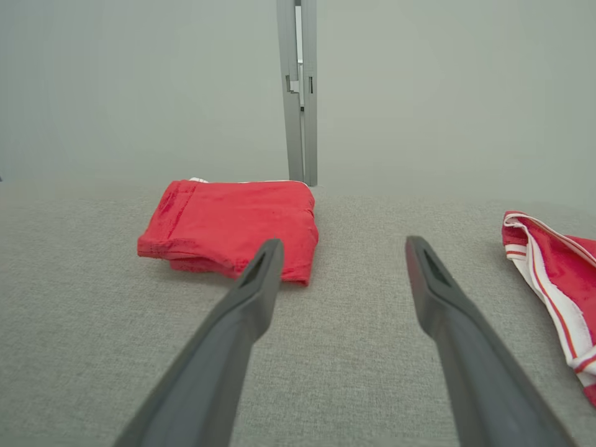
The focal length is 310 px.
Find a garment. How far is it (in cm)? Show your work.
Position in the image: (216, 219)
Edges: (151, 217), (318, 235)
Size in the image = sqrt((318 - 151)^2 + (235 - 217)^2) = 168 px
True size ≈ 15.7 cm
Distance = focal length * true size / size in the image = 310 * 15.7 / 168 = 29.0 cm
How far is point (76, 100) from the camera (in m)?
0.785
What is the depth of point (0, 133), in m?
0.867
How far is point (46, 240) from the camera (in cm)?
33.7
